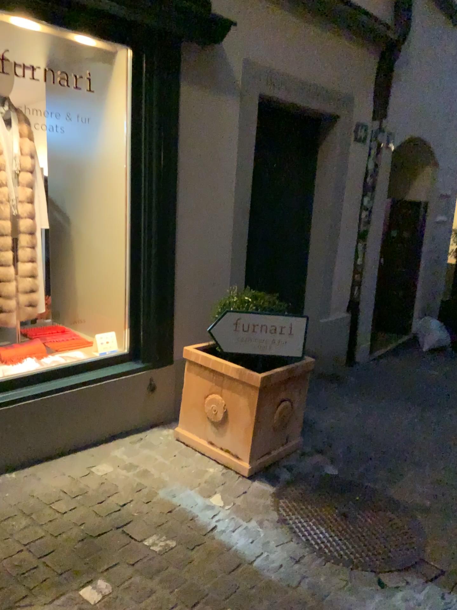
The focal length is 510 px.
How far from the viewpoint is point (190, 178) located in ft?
10.2

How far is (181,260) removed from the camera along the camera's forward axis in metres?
3.17

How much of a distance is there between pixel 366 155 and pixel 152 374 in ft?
9.49

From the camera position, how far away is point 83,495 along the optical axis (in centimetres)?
230

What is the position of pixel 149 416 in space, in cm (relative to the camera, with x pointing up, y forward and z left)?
(-74, 314, 48)

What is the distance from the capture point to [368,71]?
4434 millimetres

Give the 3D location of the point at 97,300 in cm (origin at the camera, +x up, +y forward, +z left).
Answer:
(-1, 364, 94)

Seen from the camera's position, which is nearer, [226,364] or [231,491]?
[231,491]

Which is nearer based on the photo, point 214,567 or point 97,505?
point 214,567

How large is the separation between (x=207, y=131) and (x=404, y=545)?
248cm

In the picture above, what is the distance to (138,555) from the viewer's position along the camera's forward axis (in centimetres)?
197

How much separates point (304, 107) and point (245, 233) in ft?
3.64

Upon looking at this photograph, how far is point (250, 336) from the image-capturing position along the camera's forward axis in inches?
103

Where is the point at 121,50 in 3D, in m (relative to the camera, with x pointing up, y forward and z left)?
(1.35, 2.76, 0.58)

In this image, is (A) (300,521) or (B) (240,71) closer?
(A) (300,521)

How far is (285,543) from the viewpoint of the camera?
2.16 meters

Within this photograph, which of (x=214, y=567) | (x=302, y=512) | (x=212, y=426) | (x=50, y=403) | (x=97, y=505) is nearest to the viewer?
(x=214, y=567)

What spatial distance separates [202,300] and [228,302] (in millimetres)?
628

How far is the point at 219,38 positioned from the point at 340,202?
209 centimetres

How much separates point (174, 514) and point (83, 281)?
1836 mm

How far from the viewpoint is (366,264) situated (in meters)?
4.90

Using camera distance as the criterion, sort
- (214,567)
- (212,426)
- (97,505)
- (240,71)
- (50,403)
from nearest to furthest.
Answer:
(214,567), (97,505), (50,403), (212,426), (240,71)

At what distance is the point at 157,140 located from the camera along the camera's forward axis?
2.86m
